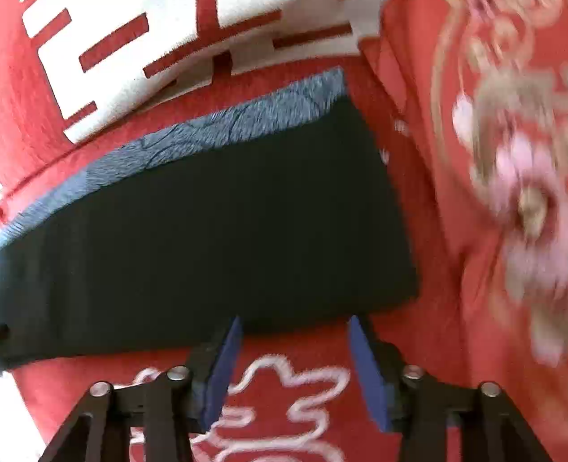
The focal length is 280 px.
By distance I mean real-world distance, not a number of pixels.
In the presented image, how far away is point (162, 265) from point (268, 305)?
8.0 centimetres

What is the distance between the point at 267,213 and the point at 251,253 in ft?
0.09

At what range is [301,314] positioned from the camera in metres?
0.15

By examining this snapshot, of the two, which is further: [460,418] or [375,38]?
[375,38]

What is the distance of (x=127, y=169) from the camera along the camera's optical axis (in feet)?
0.70

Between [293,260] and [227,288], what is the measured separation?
43 mm

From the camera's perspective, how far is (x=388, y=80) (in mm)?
207

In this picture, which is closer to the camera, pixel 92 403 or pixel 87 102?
pixel 92 403

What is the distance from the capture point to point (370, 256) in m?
0.15

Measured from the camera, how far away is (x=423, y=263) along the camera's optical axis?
0.523ft

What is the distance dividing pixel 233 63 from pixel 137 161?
13.5 cm

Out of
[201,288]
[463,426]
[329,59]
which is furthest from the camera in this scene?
[329,59]

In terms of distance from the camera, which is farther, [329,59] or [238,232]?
[329,59]

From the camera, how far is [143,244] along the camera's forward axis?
0.18 metres

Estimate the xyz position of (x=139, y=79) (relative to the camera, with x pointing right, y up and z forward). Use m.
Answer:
(-0.145, 0.154, 0.222)

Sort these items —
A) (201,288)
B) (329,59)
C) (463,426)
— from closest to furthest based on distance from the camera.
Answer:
(463,426) < (201,288) < (329,59)

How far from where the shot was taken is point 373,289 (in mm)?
149

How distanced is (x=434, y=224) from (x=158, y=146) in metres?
0.22

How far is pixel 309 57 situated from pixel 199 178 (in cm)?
17.1

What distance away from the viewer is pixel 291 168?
7.11 inches

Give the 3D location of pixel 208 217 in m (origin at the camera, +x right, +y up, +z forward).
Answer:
(-0.050, 0.009, 0.181)

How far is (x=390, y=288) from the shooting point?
14.8 cm

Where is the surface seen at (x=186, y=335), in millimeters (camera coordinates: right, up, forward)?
(-61, -64, 157)
